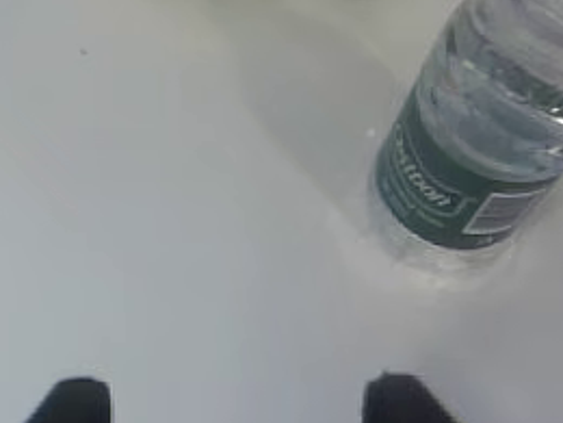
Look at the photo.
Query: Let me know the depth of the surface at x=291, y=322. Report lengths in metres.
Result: 0.40 m
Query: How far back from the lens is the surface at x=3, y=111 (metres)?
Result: 0.42 m
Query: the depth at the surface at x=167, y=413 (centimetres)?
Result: 38 cm
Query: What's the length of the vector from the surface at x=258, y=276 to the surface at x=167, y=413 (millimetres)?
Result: 63 mm
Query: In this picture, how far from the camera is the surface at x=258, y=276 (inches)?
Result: 16 in
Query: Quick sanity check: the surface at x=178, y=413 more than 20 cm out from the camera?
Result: Yes
